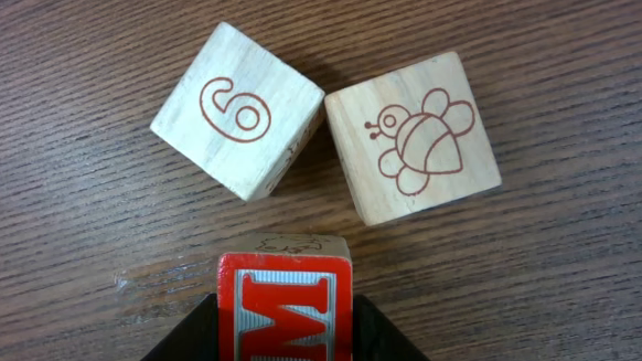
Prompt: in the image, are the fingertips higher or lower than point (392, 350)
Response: higher

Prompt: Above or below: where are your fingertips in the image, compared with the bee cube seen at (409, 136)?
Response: below

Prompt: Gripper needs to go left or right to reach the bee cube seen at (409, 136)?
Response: right

